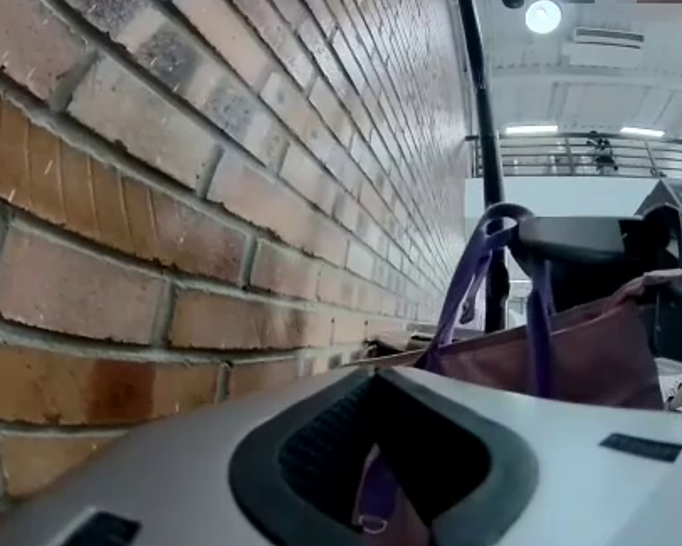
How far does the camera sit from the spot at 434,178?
Roughly 107.8 cm.

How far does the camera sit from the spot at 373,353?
Roughly 54.8 cm.

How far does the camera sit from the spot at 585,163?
Roughly 269.9 cm.

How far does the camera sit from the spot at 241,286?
Roughly 24.5 cm.

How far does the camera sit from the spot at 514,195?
Roughly 307.1 cm.

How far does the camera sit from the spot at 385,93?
Roughly 50.4 cm.

